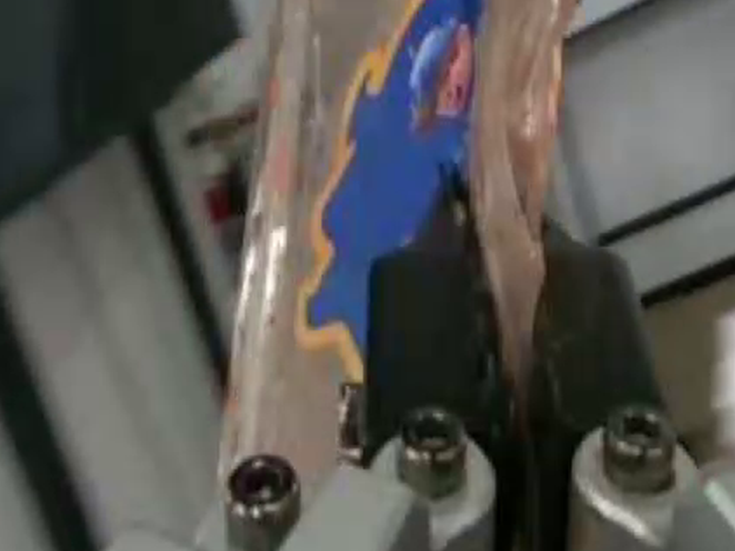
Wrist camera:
The scene depth at the tray at (440, 44) is 14.1 cm.
Comparing how far pixel (511, 265) and pixel (430, 195) are from the camera, the nearer is pixel (511, 265).
For pixel (216, 30) versus pixel (58, 367), closer to the camera is pixel (58, 367).
